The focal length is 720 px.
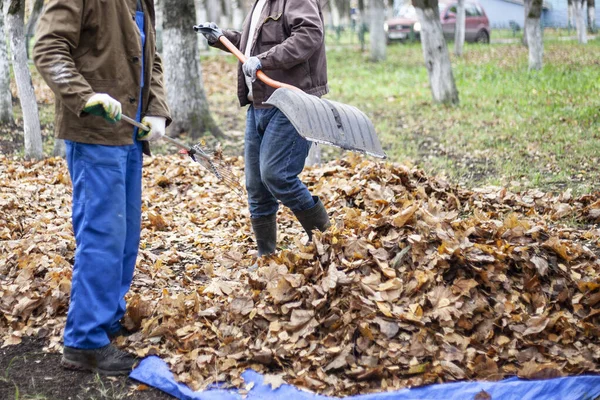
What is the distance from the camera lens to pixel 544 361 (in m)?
3.43

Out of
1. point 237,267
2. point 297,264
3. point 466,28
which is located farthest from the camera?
point 466,28

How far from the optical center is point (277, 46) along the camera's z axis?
161 inches

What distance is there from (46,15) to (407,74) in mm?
15541

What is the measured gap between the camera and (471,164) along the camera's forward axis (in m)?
8.48

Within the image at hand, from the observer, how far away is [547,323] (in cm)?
357

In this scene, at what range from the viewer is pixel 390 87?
16.1m

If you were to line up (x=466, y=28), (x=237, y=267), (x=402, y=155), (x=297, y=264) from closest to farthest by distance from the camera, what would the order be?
(x=297, y=264) → (x=237, y=267) → (x=402, y=155) → (x=466, y=28)

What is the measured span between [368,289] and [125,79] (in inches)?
62.5

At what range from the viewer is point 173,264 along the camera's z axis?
17.0ft

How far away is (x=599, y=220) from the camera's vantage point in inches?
225

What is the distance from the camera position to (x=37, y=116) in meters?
9.24

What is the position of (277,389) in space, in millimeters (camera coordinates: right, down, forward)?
(-103, 867, 3281)

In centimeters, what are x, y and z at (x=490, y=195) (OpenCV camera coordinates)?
(167, -4, 627)

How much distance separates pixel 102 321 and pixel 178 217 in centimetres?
308

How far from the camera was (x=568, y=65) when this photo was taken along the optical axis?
654 inches

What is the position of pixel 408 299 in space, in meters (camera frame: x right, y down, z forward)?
(0.55, 0.51, 3.66)

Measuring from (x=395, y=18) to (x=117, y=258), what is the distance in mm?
25564

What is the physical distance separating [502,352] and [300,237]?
221 centimetres

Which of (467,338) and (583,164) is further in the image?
(583,164)

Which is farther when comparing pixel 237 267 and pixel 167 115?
pixel 237 267

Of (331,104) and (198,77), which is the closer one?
(331,104)

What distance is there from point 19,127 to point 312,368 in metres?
9.28
